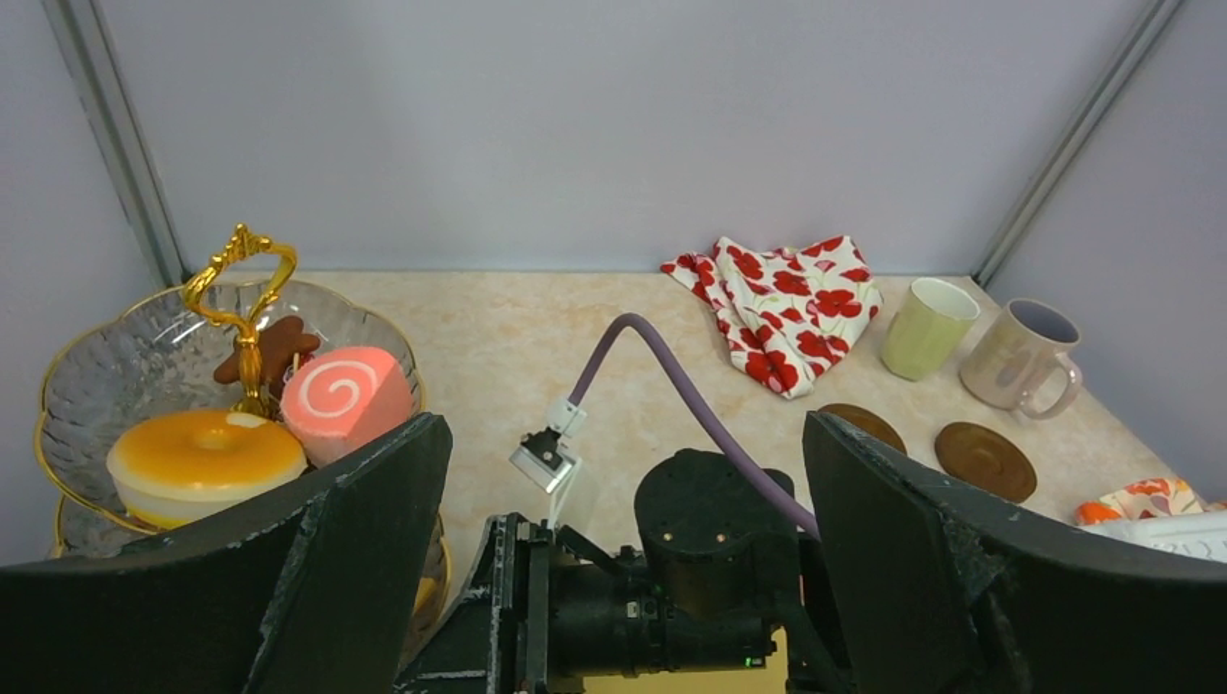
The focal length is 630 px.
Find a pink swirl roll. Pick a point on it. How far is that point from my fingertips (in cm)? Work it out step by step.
Where the fingertips would meet: pixel (623, 428), depth ≈ 14.9 cm
Pink swirl roll: pixel (346, 398), depth ≈ 29.1 cm
Forward = object depth − fingertip depth = 29.1 − 14.9 = 14.2 cm
Right of the fingertips ≈ -12.9 cm
Down from the fingertips ≈ 0.5 cm
Straight-line distance = √(forward² + right² + down²) = √(14.2² + (-12.9)² + 0.5²) = 19.2 cm
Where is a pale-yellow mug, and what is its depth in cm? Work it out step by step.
Location: (935, 318)
Opposite edges: (904, 378), (953, 284)
Apparent size = √((953 − 904)² + (378 − 284)²) = 106 px
True size ≈ 12.9 cm
Distance = focal length × true size ÷ apparent size = 630 × 12.9 ÷ 106 = 76.7 cm
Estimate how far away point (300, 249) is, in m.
0.763
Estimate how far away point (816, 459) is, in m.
0.140
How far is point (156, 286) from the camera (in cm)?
71.1
